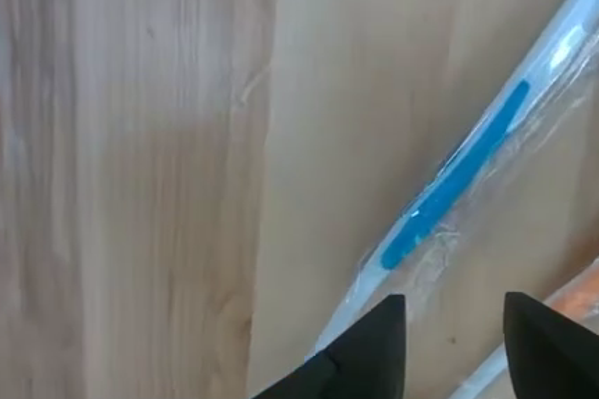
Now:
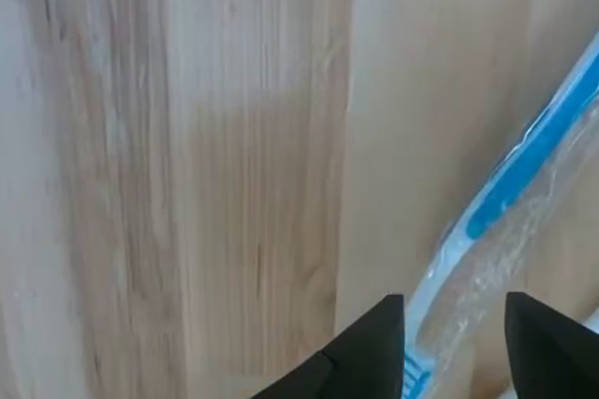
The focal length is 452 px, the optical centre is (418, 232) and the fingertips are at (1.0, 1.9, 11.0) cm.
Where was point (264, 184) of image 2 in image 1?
[178, 206]
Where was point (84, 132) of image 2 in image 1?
out of view
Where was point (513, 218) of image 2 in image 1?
[427, 251]
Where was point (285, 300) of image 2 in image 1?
[198, 325]
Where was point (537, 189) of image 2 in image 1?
[449, 224]
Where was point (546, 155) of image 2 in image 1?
[459, 191]
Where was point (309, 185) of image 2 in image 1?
[225, 210]
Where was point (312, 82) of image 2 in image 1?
[231, 109]
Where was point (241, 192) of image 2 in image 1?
[153, 214]
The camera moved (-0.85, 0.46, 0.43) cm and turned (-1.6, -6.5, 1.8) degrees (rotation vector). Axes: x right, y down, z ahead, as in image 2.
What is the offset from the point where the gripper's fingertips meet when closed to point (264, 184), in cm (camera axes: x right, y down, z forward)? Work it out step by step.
Same point in image 1: (178, 206)
Lens distortion: small
Corrected for the turn = (178, 206) rotated by (1.6, 6.5, -1.8) degrees = (239, 201)
Parallax in x = 239 - 264 = -25 px
Pixels from centre = 239 - 418 = -179 px
Depth = (focal length × move right - pixels from centre × move ahead) / parallax = (452 × (-0.85) - (-179) × 0.43) / (-25) = (-384.2 - (-76.97)) / (-25) = -307.23 / (-25) = 12.3 cm
Right of the camera = (x - centre x) × depth / focal length = (264 - 418) × 12.3 / 452 = -4.2 cm
Down from the camera = (y - centre y) × depth / focal length = (184 - 232) × 12.3 / 452 = -1.3 cm
Offset = (right, down, depth) - fingertips = (-4.2, -1.3, 12.3) - (1.0, 1.9, 11.0) = (-5.2, -3.2, 1.3) cm
If I closed now, would that point be between the fingertips? no
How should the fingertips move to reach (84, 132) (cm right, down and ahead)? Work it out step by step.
Same point in image 1: out of view, so can't triangulate
Depth by eye ≈ 10.9 cm
Right of the camera = (x - centre x) × depth / focal length = (84 - 418) × 10.9 / 452 = -8.1 cm
Down from the camera = (y - centre y) × depth / focal length = (132 - 232) × 10.9 / 452 = -2.4 cm
Offset = (right, down, depth) - fingertips = (-8.1, -2.4, 10.9) - (1.0, 1.9, 11.0) = (-9.1, -4.3, -0.1) cm
If I closed now, would that point be between the fingertips? no
